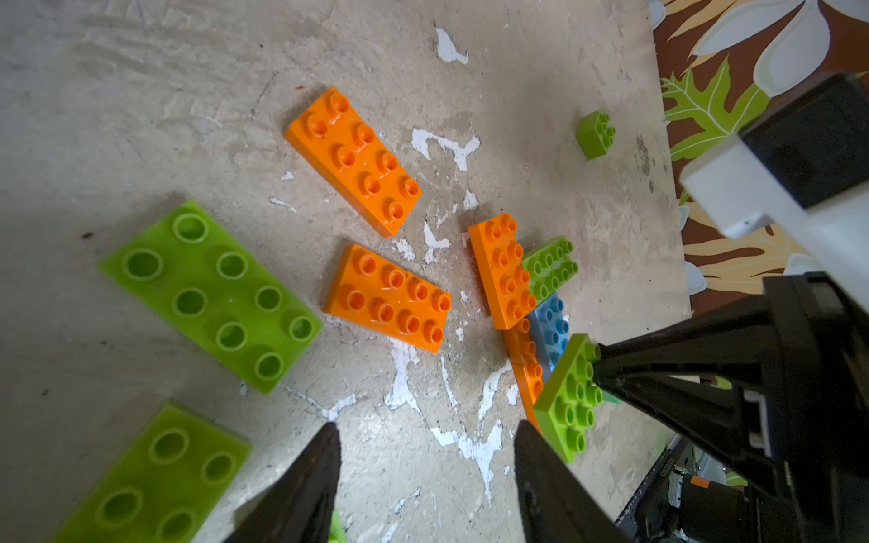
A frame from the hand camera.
Operator: Looking at the image, how far left or right of the fingertips is the small lime square? [meters] Answer in a sentence.
Robot: Laterally, the small lime square lies away from the gripper tips by 0.164 meters to the right.
Operator: What's the remaining forward stroke to the small lime square? [meters] Answer in a sentence.
Robot: Moving straight along its axis, the tool tip reaches the level of the small lime square after 0.261 meters.
Operator: How far above or below the gripper's pointing line is the small lime square in the wrist camera image? [meters] Answer in a sentence.
Robot: Aligning the fingers with the small lime square, as seen in the wrist camera, takes a vertical move of 0.062 meters up.
